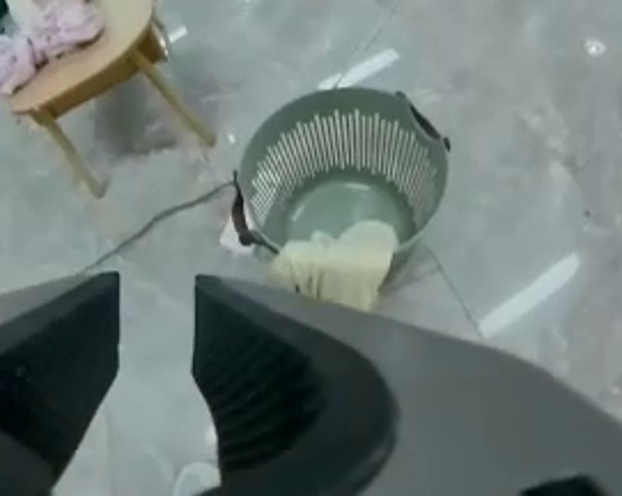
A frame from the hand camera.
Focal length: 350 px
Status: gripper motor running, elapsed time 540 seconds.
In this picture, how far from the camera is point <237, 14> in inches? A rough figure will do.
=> 50 inches
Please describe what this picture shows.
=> The picture shows a two-jawed gripper above a grey tiled floor, facing a round laundry basket with a cloth hanging over its edge, with a piece of furniture bearing pink fabric nearby.
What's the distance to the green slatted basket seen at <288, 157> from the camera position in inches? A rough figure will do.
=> 30 inches
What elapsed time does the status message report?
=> The status message reports an elapsed time of 540 seconds.
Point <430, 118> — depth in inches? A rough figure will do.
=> 38 inches
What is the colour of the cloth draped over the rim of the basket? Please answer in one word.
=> Cream
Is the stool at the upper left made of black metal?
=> No, it is light wood.
